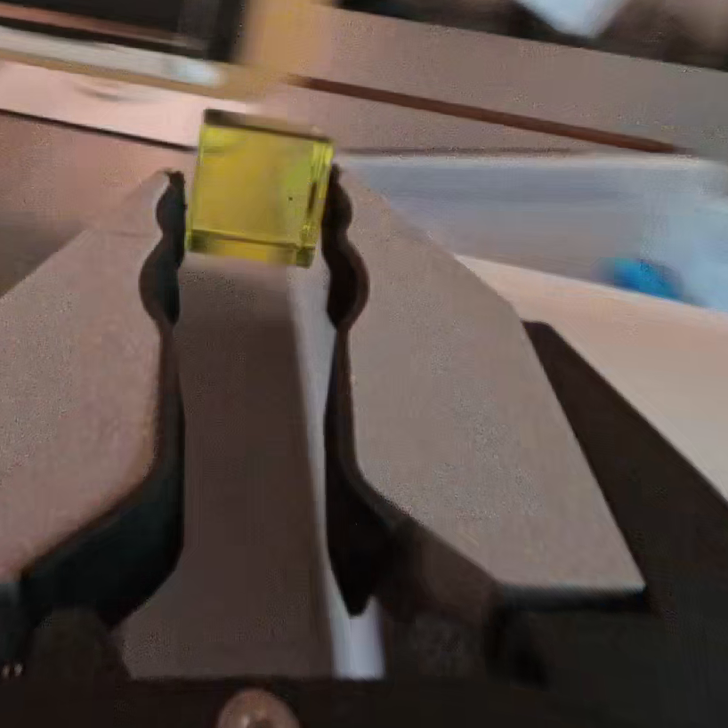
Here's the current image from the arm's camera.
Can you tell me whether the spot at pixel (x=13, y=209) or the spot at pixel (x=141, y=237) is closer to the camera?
the spot at pixel (x=141, y=237)
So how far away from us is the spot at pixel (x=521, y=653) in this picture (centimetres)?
approximately 6.9 cm
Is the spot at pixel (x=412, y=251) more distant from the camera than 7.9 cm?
yes
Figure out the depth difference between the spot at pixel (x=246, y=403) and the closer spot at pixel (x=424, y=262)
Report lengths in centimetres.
approximately 25.6 cm
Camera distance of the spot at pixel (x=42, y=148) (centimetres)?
approximately 47.6 cm
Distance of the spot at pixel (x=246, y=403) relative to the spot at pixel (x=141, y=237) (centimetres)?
approximately 26.3 cm
